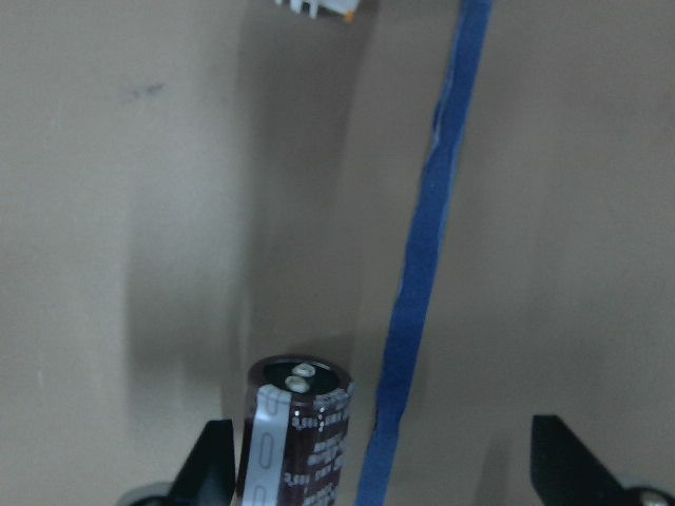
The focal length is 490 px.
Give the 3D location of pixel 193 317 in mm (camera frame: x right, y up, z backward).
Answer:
(-45, -20, -149)

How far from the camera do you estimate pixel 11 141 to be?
135mm

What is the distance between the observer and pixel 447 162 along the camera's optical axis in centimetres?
14.5

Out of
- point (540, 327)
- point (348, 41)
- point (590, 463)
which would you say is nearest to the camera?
point (590, 463)

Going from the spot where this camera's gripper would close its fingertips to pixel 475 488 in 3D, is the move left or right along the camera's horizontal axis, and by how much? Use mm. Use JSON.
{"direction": "right", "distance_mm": 34}

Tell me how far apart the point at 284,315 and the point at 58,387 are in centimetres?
7.3

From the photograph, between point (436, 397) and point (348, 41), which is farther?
point (436, 397)

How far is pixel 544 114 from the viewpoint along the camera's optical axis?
0.144m

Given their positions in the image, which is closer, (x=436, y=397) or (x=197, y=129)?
(x=197, y=129)

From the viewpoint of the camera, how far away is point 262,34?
0.134 meters

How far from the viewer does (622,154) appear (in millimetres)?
149

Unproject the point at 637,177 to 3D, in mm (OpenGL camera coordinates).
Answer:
(91, 23, -150)

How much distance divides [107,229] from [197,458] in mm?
69

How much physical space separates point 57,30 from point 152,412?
11.4 centimetres

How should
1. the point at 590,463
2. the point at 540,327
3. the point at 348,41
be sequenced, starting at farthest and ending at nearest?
the point at 540,327, the point at 348,41, the point at 590,463

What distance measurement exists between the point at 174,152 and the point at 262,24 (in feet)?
0.141

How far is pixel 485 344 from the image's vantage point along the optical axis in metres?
0.158

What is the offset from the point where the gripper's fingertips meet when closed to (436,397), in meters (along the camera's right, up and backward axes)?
(0.019, 0.010, 0.000)

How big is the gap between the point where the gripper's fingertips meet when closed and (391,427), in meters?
0.005

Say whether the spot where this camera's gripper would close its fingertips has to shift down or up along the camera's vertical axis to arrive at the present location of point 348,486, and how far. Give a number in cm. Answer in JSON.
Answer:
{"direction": "down", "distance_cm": 2.1}

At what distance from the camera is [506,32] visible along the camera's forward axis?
13.9cm

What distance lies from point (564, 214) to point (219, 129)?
0.107m

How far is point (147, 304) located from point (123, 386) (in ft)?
0.092

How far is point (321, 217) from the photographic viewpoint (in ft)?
0.478

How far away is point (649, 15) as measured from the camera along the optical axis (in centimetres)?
14.1

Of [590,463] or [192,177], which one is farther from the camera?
[192,177]

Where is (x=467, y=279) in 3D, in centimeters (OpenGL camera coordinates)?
(3.9, -0.9, -15.3)
